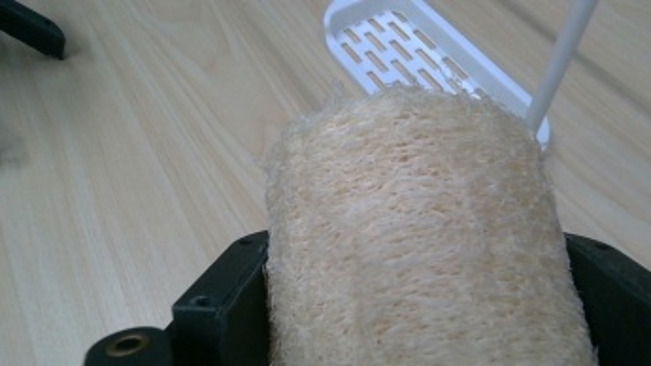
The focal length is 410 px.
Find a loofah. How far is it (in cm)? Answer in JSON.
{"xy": [421, 274], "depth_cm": 6.6}
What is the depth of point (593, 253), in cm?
8.4
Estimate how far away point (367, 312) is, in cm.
6.6
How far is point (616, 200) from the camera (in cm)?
20.6
